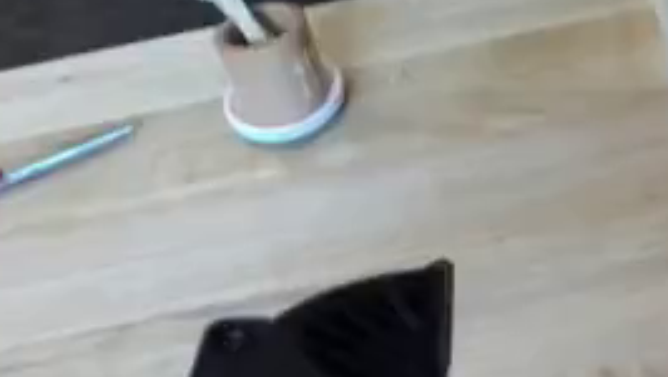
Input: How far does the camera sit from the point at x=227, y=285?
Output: Roughly 53.9 cm.
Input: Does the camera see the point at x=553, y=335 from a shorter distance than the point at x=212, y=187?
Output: Yes.
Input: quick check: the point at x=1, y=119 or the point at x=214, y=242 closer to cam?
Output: The point at x=214, y=242.
